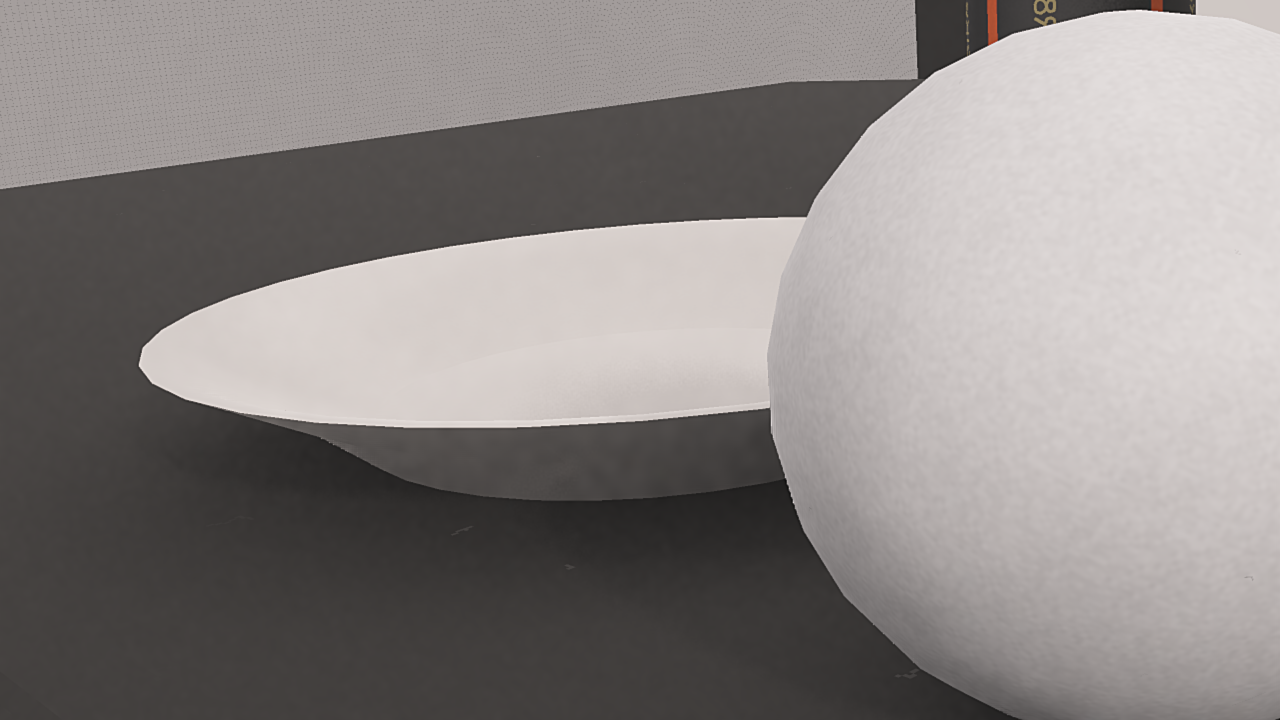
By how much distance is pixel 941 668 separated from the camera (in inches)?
5.35

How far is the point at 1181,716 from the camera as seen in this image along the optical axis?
12.7cm

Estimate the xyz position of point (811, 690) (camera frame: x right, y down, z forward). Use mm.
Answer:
(18, 34, 161)

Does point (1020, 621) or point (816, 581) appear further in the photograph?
point (816, 581)

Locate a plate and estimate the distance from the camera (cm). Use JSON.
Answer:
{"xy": [516, 360], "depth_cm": 30.5}

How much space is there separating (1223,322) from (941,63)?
291.0 cm

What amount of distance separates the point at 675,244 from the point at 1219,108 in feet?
0.751

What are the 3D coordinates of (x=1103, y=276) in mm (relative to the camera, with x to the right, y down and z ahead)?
(34, -6, 115)

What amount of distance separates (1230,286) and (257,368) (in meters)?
0.192

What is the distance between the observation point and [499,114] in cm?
325.2

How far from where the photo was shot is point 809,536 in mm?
143

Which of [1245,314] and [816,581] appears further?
[816,581]

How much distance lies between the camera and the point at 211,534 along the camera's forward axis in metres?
0.226

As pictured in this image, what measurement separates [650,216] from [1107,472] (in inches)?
16.24

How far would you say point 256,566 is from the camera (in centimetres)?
21.1

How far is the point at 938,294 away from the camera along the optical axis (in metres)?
0.121

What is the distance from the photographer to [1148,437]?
0.113 m
